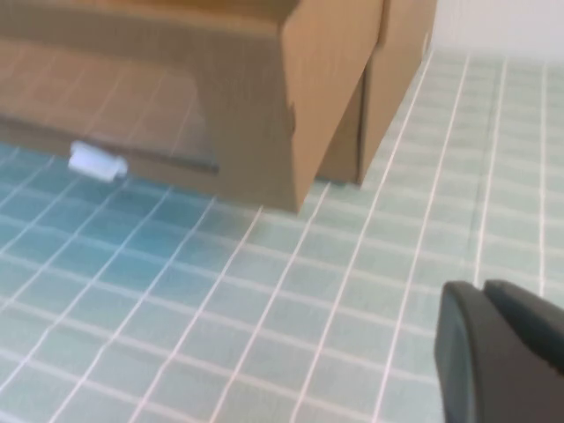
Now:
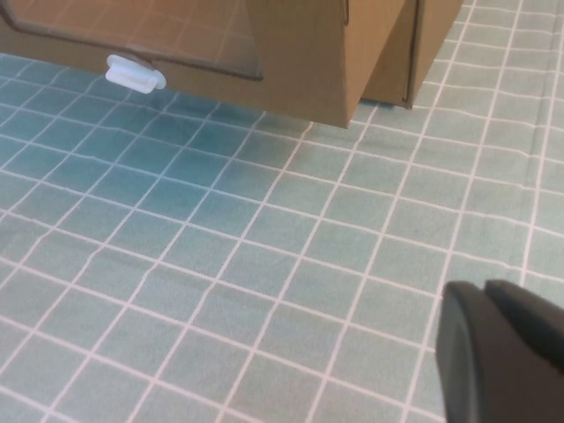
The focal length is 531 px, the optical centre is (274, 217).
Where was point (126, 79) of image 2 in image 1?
[89, 165]
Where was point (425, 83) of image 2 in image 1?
[372, 164]
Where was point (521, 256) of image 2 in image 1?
hidden
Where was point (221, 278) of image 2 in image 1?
[178, 352]
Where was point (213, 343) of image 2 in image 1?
[168, 420]
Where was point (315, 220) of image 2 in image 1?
[270, 293]
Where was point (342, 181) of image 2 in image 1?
[297, 255]
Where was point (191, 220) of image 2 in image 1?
[149, 294]
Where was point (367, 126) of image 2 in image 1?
[319, 203]
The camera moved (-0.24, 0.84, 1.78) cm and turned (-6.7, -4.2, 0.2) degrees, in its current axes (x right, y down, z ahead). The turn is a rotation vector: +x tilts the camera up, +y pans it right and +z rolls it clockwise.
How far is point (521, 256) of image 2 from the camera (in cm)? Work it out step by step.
Same point in image 1: hidden, so can't triangulate
Estimated depth ≈ 37.0 cm
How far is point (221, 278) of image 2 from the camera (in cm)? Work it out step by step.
Same point in image 1: (178, 352)
Lens distortion: small
With the camera's turn undone = (178, 352) rotated by (6.7, 4.2, -0.2) degrees = (220, 287)
Parallax in y = 287 − 278 = 9 px, too small to triangulate
Estimated depth ≈ 38.0 cm
